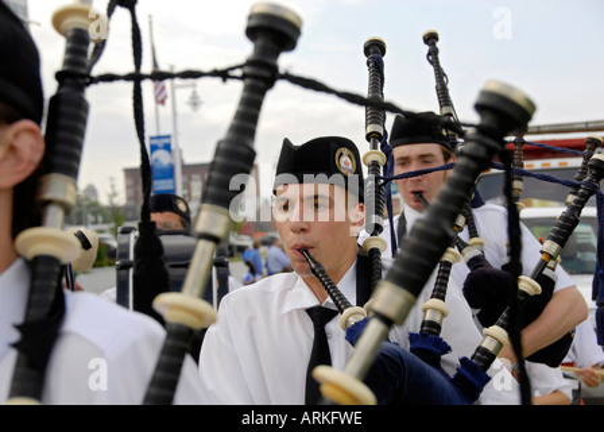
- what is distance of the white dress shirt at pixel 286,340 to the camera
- around 1.71 m
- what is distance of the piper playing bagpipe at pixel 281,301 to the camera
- around 1.79 m
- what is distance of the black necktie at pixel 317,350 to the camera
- around 1.65 m
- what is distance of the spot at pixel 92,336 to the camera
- around 1.15 m
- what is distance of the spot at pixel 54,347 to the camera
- around 1.12 m
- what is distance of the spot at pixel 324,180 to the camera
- around 1.84 m
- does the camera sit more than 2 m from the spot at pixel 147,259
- no
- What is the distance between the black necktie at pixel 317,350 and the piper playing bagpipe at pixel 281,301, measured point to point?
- around 0.17 m
